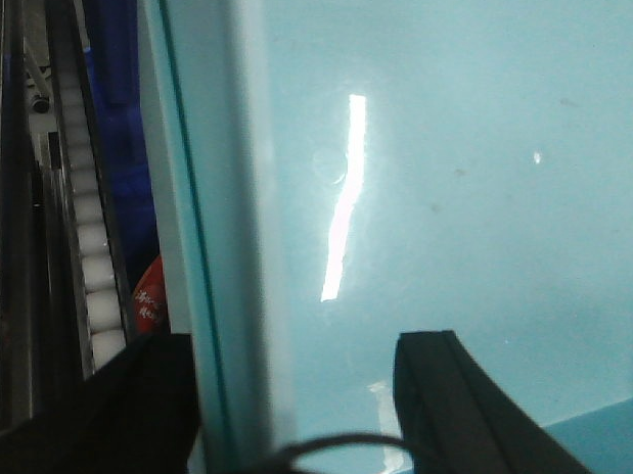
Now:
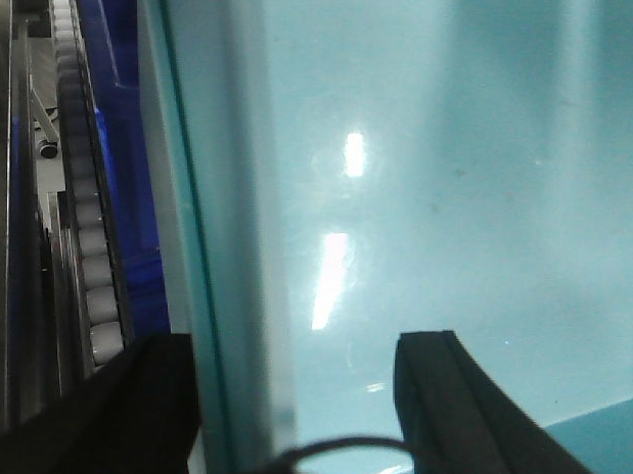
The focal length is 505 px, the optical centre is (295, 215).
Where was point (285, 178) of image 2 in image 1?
[286, 177]
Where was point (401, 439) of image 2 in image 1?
[400, 438]
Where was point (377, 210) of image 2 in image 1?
[379, 210]
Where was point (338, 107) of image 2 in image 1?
[340, 106]
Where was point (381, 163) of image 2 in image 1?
[383, 163]
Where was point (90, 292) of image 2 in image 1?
[89, 291]
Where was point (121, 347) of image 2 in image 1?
[120, 346]
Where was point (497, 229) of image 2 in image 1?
[498, 228]
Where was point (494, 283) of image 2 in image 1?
[495, 282]
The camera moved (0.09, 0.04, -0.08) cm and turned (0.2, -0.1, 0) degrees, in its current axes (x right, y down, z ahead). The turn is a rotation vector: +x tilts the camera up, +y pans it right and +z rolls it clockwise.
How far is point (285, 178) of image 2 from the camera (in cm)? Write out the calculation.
Match in image 1: (286, 177)
Lens distortion: small
With the camera's turn undone = (286, 177) rotated by (-0.2, 0.1, 0) degrees = (287, 179)
Parallax in x = 287 - 285 = 2 px, too small to triangulate
Depth by eye ~ 18.5 cm
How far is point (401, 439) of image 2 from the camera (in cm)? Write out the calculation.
Match in image 1: (400, 438)
Lens distortion: small
With the camera's turn undone = (400, 438) rotated by (-0.2, 0.1, 0) degrees = (401, 440)
Parallax in y = 440 - 439 = 1 px, too small to triangulate
Depth by eye ~ 23.7 cm
